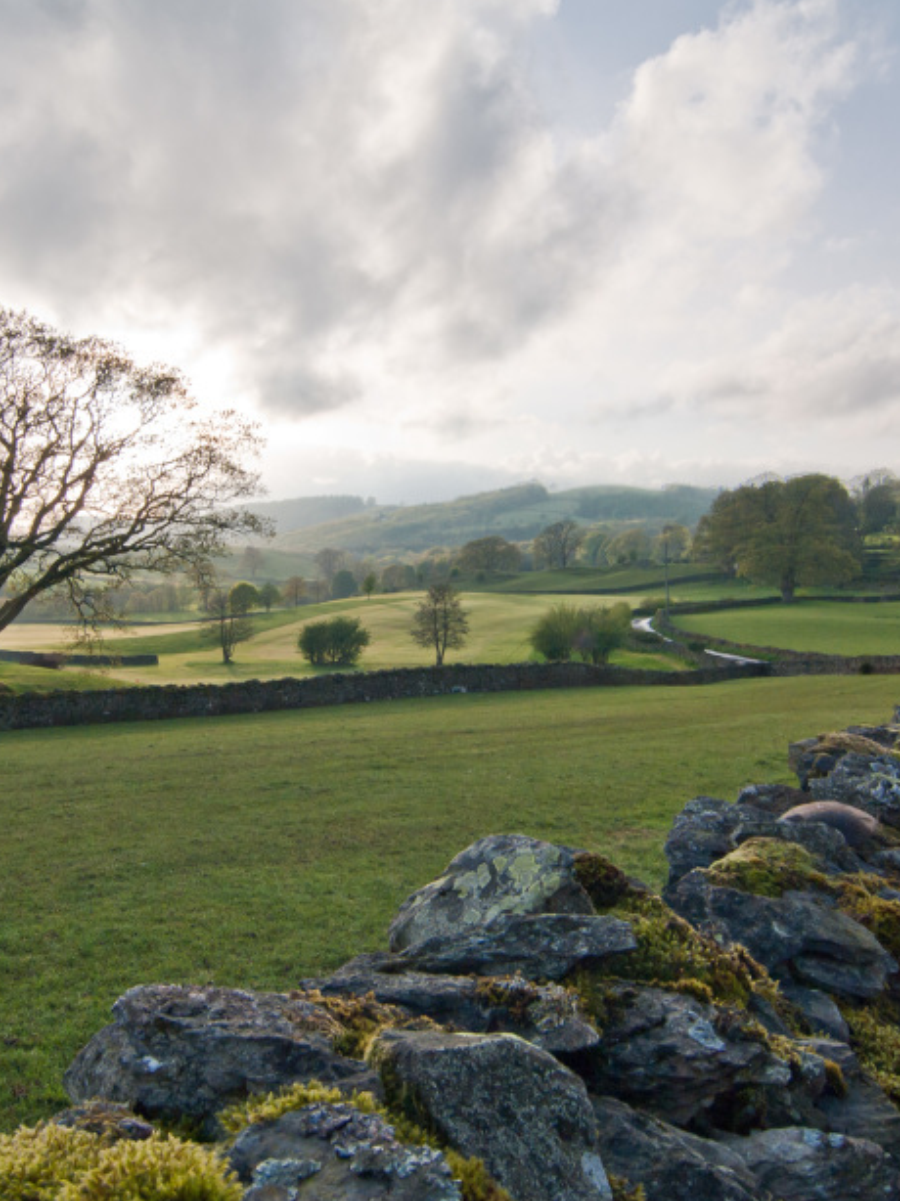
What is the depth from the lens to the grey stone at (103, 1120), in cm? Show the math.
Edge pixels: (55, 1114), (155, 1131)
Actual size parallel to the image plane ≈ 35.0 cm
Apparent size = √((155 − 55)² + (1131 − 1114)²) = 101 px
Focal length ≈ 800 px
Distance from the camera = focal length × actual size / apparent size = 800 × 35.0 / 101 = 277.2 cm
